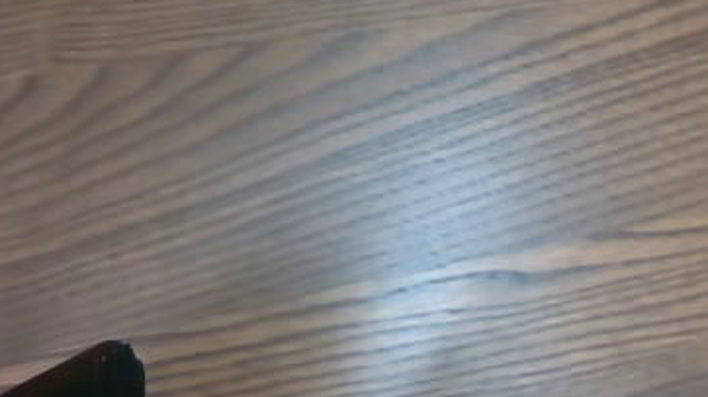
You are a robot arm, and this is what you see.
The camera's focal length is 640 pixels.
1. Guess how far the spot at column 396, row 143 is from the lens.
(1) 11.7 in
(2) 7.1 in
(1)
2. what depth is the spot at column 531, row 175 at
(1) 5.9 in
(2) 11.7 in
(2)
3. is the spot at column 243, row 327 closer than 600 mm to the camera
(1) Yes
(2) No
(1)
